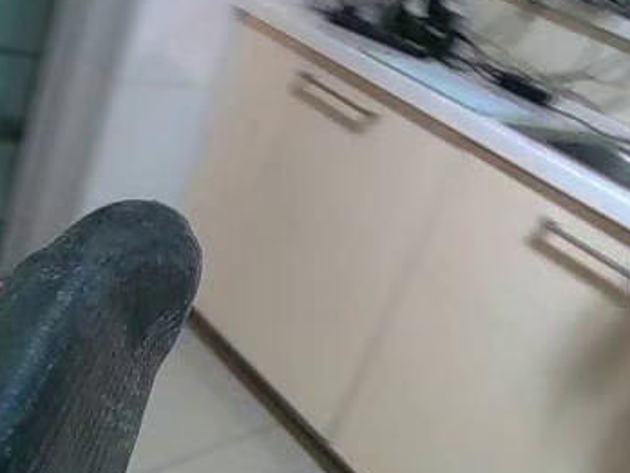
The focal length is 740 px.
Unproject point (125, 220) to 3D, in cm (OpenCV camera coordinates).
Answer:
(-2.3, -0.2, 9.1)

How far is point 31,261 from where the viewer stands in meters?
0.087

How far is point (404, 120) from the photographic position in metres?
1.168

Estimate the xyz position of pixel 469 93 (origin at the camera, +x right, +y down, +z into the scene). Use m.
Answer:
(0.261, -0.241, 1.237)

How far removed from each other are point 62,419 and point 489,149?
3.424ft

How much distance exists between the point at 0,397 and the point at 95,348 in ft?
0.036

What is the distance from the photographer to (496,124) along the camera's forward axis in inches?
42.94

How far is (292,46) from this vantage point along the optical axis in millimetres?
1307

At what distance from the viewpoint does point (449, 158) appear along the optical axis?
111.9 cm

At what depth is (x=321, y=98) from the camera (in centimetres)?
127.1

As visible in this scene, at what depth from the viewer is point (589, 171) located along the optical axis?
1.050 metres

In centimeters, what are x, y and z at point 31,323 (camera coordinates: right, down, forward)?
(-2.6, 0.8, 6.9)

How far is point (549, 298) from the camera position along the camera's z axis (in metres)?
1.035

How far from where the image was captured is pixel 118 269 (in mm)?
80
